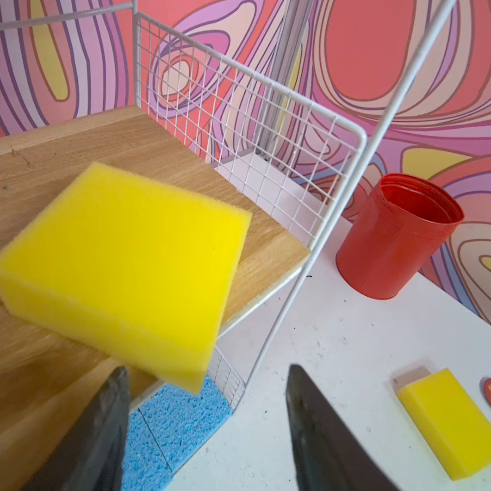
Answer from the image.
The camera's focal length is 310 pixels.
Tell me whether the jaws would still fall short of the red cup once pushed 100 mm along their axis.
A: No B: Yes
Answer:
B
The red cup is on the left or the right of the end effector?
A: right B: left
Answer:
A
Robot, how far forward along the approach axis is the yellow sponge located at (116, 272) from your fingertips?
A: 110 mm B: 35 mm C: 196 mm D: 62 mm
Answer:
B
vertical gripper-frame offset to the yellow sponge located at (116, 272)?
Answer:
up: 14 mm
